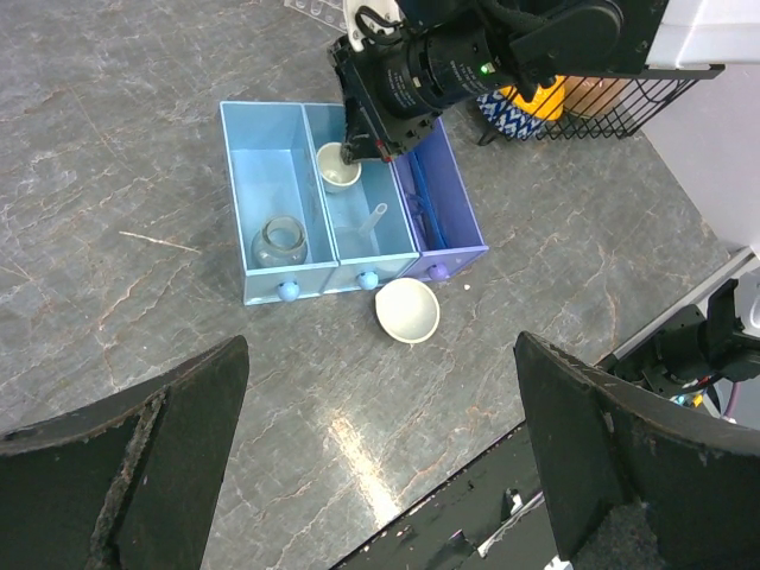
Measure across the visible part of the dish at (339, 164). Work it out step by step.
Physical size ≈ 4.5 cm
Opposite edges: (330, 142), (346, 186)
Apparent size = sqrt((346 - 330)^2 + (186 - 142)^2) = 47 px
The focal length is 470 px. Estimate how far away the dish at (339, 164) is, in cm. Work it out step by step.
Distance from the camera = focal length * physical size / apparent size = 470 * 4.5 / 47 = 45.0 cm
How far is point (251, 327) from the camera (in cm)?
41.5
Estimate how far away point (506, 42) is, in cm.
27.9
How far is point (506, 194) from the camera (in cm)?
58.4
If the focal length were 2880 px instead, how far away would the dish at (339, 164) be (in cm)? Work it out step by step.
Distance from the camera = focal length * physical size / apparent size = 2880 * 4.5 / 47 = 275.7 cm
